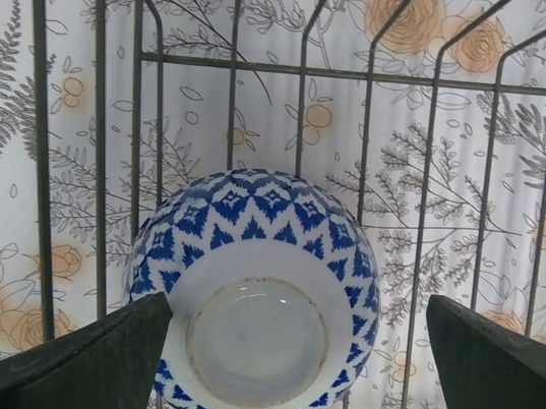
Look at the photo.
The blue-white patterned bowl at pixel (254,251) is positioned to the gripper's left.
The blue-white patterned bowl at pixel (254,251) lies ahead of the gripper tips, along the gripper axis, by 1 centimetre.
